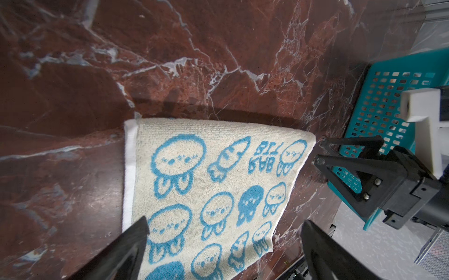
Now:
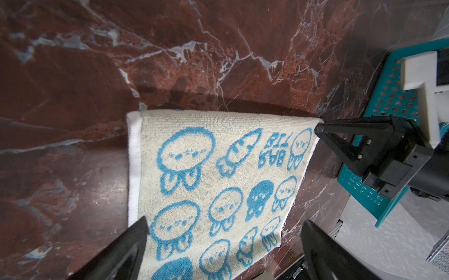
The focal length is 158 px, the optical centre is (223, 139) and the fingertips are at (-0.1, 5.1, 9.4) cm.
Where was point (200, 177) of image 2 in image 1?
[192, 182]
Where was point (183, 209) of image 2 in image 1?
[176, 213]
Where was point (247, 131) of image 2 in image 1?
[236, 139]
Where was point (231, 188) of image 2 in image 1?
[222, 193]
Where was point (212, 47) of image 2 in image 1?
[202, 62]
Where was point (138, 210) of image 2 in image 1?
[132, 212]
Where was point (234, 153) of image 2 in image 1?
[225, 159]
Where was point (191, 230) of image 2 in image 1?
[183, 233]
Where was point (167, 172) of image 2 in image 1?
[161, 176]
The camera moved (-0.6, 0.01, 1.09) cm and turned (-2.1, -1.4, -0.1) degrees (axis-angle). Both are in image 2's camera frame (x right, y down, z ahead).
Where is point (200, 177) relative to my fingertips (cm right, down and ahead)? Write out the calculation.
Match in image 1: (192, 182)
Lens distortion: small
Corrected for the turn = (192, 182) rotated by (2.1, 1.4, 0.1) degrees = (196, 176)
Disparity in x = 196 - 200 = -4 px, too small to triangulate
Depth by eye: about 15.3 cm
Right of the camera: about -2.3 cm
Down from the camera: about 3.5 cm
From the fingertips = (right, down, depth) - fingertips = (-2.3, 3.5, 15.3) - (-0.1, 5.1, 9.4) = (-2.2, -1.6, 5.9) cm
If I closed now, would that point be between the fingertips? no
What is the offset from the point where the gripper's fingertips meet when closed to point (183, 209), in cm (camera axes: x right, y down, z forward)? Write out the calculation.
Match in image 1: (176, 213)
Lens distortion: small
Corrected for the turn = (176, 213) rotated by (2.1, 1.4, 0.1) degrees = (181, 206)
Disparity in y = 206 - 209 = -3 px, too small to triangulate
Depth by eye: about 15.6 cm
Right of the camera: about -4.0 cm
Down from the camera: about 6.5 cm
From the fingertips = (right, down, depth) - fingertips = (-4.0, 6.5, 15.6) - (-0.1, 5.1, 9.4) = (-3.9, 1.4, 6.2) cm
If I closed now, would that point be between the fingertips? no
